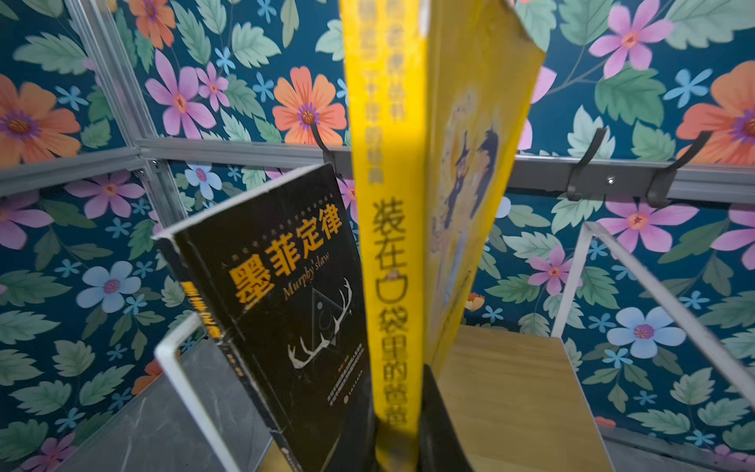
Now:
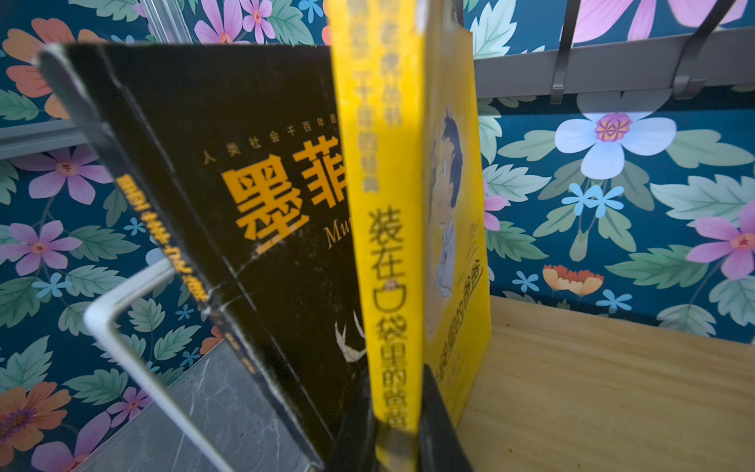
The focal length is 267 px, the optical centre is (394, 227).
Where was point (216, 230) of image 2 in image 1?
[227, 301]
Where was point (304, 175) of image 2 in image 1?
[272, 260]
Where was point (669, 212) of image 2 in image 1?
[515, 254]
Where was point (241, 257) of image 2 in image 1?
[238, 313]
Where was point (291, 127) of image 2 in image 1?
[264, 235]
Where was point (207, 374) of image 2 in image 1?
[144, 412]
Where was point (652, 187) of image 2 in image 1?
[504, 237]
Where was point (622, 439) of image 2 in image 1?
[467, 402]
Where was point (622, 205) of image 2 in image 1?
[489, 248]
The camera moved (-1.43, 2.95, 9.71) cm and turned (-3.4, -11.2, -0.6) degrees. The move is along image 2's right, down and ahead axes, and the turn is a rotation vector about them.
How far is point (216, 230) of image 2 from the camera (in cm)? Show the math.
In image 1: (227, 301)
Lens distortion: small
With the camera's turn undone = (227, 301) rotated by (3.4, 11.2, 0.6) degrees = (294, 277)
Parallax in x = 294 - 216 = 78 px
Pixels from centre = 294 - 394 = -100 px
Depth = (focal length * move right - pixels from centre * move ahead) / parallax = (267 * (-1.43) - (-100) * 9.71) / 78 = (-381.81 - (-971)) / 78 = 589.19 / 78 = 7.6 cm
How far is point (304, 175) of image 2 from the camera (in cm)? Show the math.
In image 1: (272, 260)
Lens distortion: small
With the camera's turn undone = (272, 260) rotated by (3.4, 11.2, 0.6) degrees = (331, 241)
Parallax in y = 241 - 175 = 66 px
Pixels from centre = 241 - 227 = 14 px
Depth = (focal length * move down - pixels from centre * move ahead) / parallax = (267 * 2.95 - 14 * 9.71) / 66 = (787.65 - 135.94) / 66 = 651.71 / 66 = 9.9 cm
